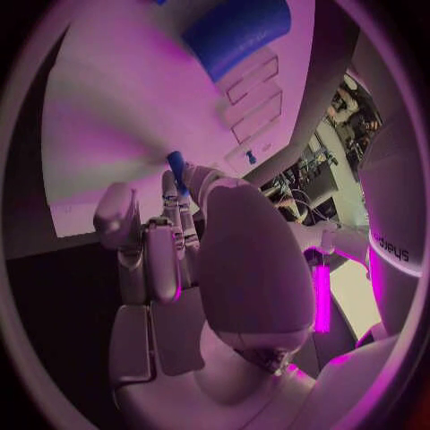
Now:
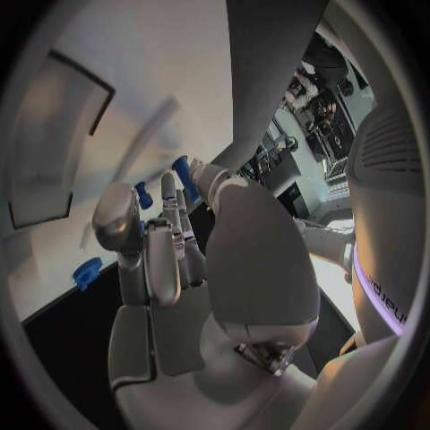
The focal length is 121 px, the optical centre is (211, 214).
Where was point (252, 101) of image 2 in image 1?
[304, 120]
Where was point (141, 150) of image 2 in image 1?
[261, 133]
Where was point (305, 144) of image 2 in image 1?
[344, 161]
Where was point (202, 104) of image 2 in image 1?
[285, 120]
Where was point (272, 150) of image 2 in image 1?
[312, 161]
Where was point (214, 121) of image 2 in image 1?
[285, 129]
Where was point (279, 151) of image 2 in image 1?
[319, 164]
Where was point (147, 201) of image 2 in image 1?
[254, 160]
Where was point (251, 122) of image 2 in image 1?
[301, 133]
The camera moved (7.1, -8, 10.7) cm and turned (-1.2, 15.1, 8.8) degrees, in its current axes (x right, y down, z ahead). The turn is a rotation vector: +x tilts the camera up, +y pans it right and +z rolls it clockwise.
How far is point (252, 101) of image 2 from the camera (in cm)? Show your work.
Match in image 1: (304, 120)
Lens distortion: too large to triangulate
Depth by eye ≈ 14.1 cm
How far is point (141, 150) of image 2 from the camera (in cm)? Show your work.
Match in image 1: (261, 133)
Lens distortion: too large to triangulate
Depth by eye ≈ 8.0 cm
